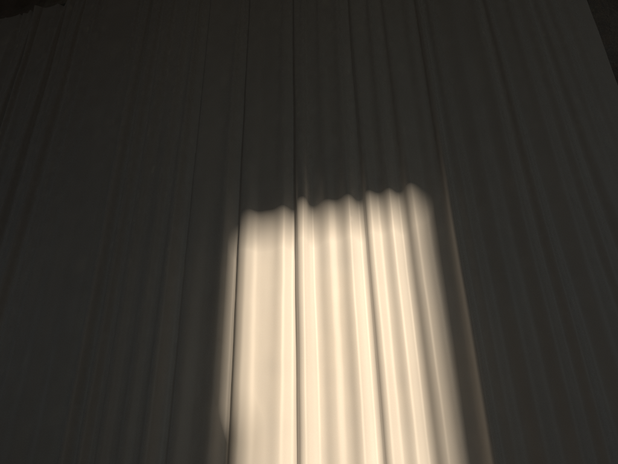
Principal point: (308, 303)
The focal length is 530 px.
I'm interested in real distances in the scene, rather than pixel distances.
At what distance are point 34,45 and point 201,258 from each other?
4784 mm

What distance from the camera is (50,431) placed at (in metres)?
4.74

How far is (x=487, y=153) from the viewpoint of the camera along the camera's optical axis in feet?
15.8

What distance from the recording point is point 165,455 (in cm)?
445

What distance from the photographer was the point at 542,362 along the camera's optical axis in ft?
12.9

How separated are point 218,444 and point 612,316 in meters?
3.20

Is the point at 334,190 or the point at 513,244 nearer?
the point at 513,244

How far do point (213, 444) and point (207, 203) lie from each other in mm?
2436

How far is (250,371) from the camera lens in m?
4.50

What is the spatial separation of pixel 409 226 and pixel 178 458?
2783 mm

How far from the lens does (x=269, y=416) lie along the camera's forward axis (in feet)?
14.1

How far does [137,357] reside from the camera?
481cm

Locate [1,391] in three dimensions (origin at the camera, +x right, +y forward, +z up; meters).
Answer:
(-2.94, 5.07, -0.83)

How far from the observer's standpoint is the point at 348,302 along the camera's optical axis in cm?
452

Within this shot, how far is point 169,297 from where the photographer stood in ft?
16.5

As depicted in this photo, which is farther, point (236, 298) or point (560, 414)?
point (236, 298)

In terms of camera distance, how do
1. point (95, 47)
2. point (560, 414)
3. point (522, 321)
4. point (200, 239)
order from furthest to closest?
point (95, 47) → point (200, 239) → point (522, 321) → point (560, 414)

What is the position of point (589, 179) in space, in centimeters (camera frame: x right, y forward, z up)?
(238, 450, 106)

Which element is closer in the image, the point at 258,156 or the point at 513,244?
the point at 513,244

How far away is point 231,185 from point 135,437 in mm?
2601

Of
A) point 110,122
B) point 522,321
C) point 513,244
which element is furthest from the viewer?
point 110,122

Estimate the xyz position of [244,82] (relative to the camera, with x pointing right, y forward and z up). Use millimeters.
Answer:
(-737, 6084, 2536)

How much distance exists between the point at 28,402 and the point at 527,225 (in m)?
4.72
